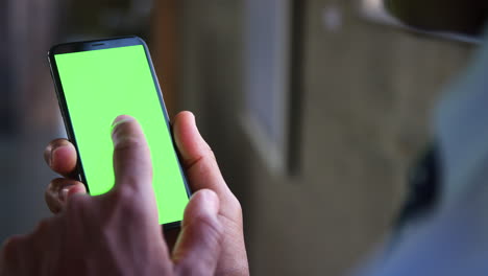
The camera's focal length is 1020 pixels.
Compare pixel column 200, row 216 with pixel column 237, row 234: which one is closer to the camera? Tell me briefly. Pixel column 200, row 216 is closer.
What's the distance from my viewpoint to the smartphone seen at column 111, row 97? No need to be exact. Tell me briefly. Somewhere near 28 inches.
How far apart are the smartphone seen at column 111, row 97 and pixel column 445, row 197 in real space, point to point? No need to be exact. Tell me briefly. The distance is about 14 inches.
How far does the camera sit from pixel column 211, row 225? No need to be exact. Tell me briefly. The camera is 24 inches from pixel column 211, row 225.
